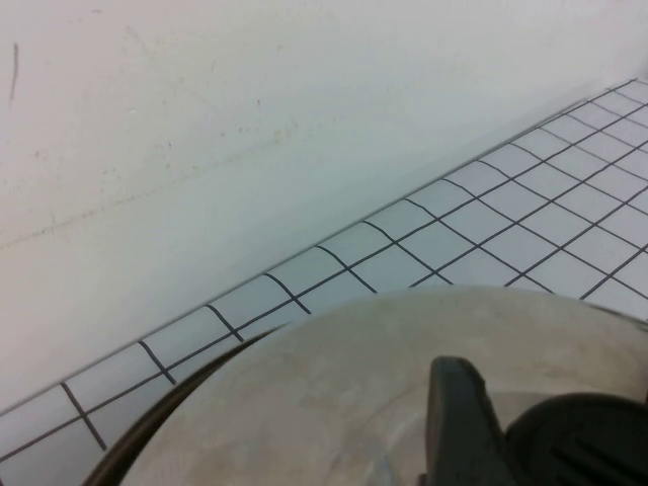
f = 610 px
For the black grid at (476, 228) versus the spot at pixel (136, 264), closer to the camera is the spot at pixel (136, 264).
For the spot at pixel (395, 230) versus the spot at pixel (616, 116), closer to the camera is the spot at pixel (395, 230).
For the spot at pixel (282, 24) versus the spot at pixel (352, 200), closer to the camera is the spot at pixel (282, 24).
